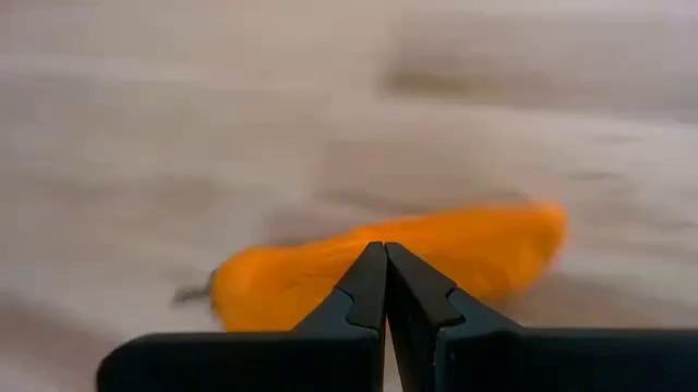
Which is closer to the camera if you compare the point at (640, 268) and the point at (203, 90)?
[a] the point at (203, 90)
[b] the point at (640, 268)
[b] the point at (640, 268)
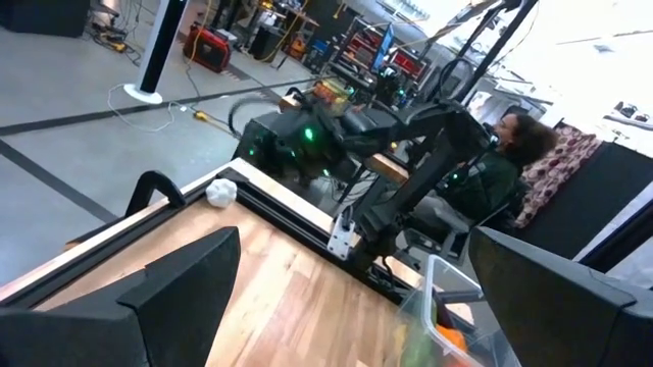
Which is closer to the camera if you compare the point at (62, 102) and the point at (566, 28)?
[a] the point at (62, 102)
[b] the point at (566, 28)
[a] the point at (62, 102)
